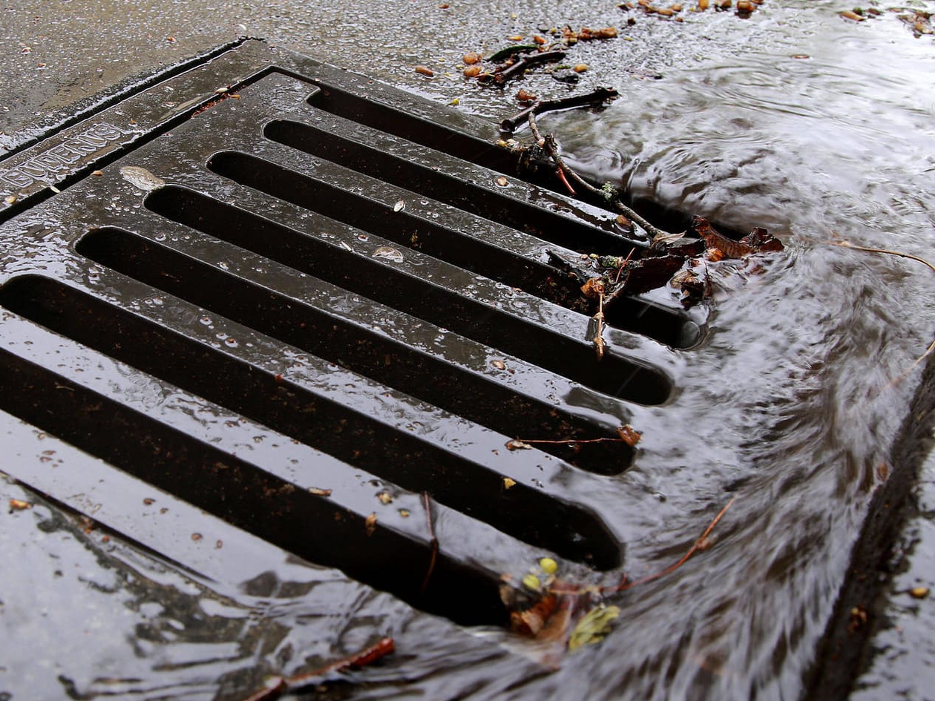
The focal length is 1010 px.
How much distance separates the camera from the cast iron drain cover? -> 53.3cm
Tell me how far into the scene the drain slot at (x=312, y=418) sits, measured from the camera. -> 47.7cm
